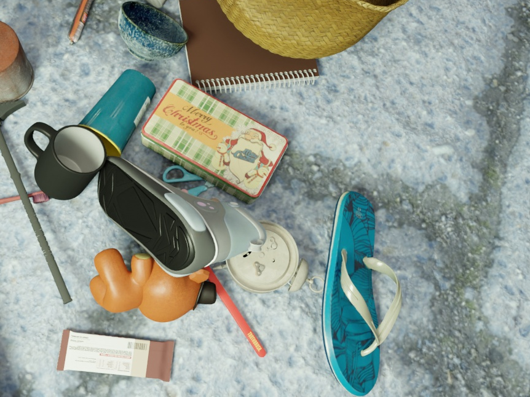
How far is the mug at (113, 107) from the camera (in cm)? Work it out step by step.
Endpoints: (150, 80), (101, 138)
Real size ≈ 11.6 cm
Apparent size = √((150 − 101)² + (138 − 80)²) = 76 px
Focal length ≈ 560 px
Distance = focal length × real size ÷ apparent size = 560 × 11.6 ÷ 76 = 85.5 cm
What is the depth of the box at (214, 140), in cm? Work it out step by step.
Endpoints: (154, 108), (272, 174)
Real size ≈ 20.7 cm
Apparent size = √((272 − 154)² + (174 − 108)²) = 135 px
Distance = focal length × real size ÷ apparent size = 560 × 20.7 ÷ 135 = 85.9 cm
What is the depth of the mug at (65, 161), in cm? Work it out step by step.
Endpoints: (25, 146), (104, 146)
Real size ≈ 11.1 cm
Apparent size = 104 − 25 = 79 px
Distance = focal length × real size ÷ apparent size = 560 × 11.1 ÷ 79 = 78.7 cm
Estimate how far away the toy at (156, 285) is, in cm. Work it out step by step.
Endpoints: (90, 280), (197, 302)
Real size ≈ 15.0 cm
Apparent size = √((197 − 90)² + (302 − 280)²) = 109 px
Distance = focal length × real size ÷ apparent size = 560 × 15.0 ÷ 109 = 77.1 cm
